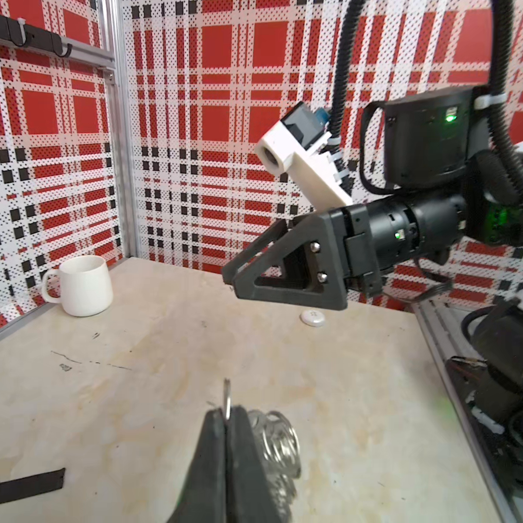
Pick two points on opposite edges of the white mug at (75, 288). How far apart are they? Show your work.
Real size ≈ 11.0 cm
Opposite edges: (69, 258), (82, 316)
Apparent size = √((82 - 69)² + (316 - 258)²) = 59 px
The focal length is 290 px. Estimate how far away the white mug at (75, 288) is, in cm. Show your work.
Depth = focal length · real size / apparent size = 290 · 11.0 / 59 = 54.1 cm
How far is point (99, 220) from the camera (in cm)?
77.0
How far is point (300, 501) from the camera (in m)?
0.30
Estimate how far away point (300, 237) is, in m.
0.22
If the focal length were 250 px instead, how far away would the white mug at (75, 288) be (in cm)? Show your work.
Depth = focal length · real size / apparent size = 250 · 11.0 / 59 = 46.6 cm
